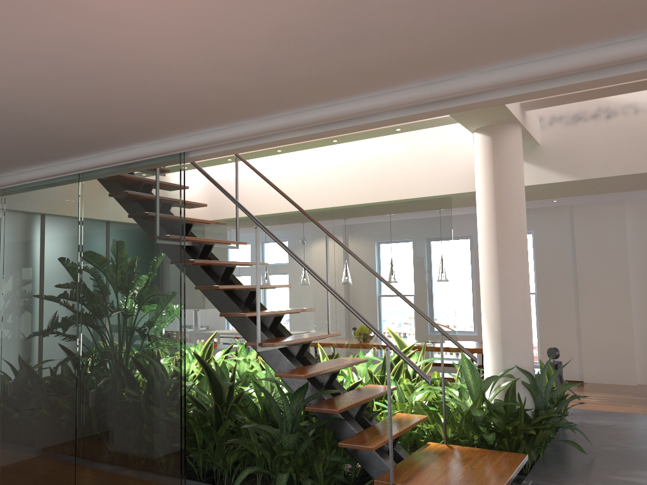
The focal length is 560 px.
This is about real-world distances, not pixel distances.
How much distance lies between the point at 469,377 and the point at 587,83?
212cm

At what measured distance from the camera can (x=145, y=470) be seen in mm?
3238

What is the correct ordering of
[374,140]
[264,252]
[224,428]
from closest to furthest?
[224,428], [374,140], [264,252]

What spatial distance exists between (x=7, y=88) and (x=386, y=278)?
3594mm

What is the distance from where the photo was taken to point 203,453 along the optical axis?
332cm

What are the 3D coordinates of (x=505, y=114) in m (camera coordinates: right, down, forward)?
(1.18, -0.83, 3.62)

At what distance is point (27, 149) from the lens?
3.32 meters

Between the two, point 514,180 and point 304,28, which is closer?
point 304,28

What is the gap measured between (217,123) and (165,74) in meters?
0.68

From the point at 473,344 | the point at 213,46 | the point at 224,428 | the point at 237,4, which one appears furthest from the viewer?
the point at 473,344

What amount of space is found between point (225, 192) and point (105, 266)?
36.3 inches

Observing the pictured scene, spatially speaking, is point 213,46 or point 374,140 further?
point 374,140

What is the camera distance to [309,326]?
5.63 m

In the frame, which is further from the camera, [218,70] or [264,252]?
[264,252]

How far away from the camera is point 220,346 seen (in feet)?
20.4

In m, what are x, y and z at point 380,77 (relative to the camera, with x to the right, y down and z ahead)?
(0.24, -0.68, 2.32)

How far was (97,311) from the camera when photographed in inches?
139

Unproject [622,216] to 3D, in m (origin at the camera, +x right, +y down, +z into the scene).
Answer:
(4.39, -0.38, 8.21)

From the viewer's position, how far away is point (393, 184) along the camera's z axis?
5.09m

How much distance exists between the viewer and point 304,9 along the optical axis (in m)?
1.74

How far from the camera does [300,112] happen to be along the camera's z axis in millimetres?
2712

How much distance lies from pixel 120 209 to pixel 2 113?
0.96 m

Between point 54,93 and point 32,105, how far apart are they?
22cm
